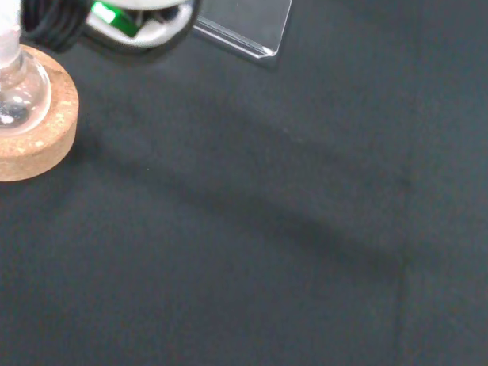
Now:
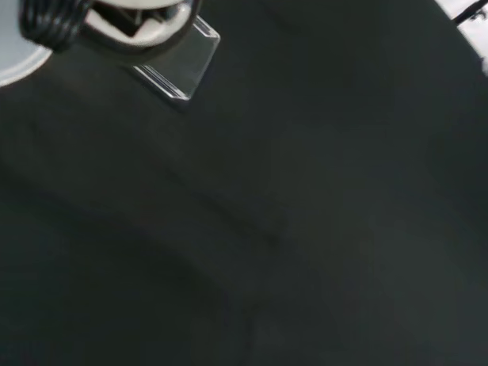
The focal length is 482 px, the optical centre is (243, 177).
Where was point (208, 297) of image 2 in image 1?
[349, 249]
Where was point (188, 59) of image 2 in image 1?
[267, 16]
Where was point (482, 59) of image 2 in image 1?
out of view
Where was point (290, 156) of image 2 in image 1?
[402, 90]
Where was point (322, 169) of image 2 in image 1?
[444, 98]
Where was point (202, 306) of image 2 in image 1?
[344, 259]
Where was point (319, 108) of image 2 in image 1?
[423, 36]
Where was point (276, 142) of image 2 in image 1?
[382, 79]
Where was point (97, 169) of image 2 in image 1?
[200, 138]
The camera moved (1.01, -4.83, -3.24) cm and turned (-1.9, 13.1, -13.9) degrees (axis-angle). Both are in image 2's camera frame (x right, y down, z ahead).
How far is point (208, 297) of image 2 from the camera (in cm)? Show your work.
Match in image 1: (349, 249)
Lens distortion: small
Without the rotation = (349, 249) rotated by (1.9, -13.1, 13.9) degrees = (220, 241)
Disparity in y = 241 − 297 = -56 px
Pixels from centre = 241 − 177 = 64 px
Depth = (focal length × move down − pixels from centre × move ahead) / disparity = (482 × (-4.83) − 64 × (-3.24)) / (-56) = (-2328.06 − (-207.36)) / (-56) = -2120.7 / (-56) = 37.9 cm
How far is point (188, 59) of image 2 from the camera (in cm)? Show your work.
Match in image 1: (267, 16)
Lens distortion: small
Without the rotation = (267, 16) rotated by (1.9, -13.1, 13.9) degrees = (198, -6)
Disparity in y = -6 − 59 = -65 px
Pixels from centre = -6 − 177 = -183 px
Depth = (focal length × move down − pixels from centre × move ahead) / disparity = (482 × (-4.83) − (-183) × (-3.24)) / (-65) = (-2328.06 − 592.92) / (-65) = -2920.98 / (-65) = 44.9 cm
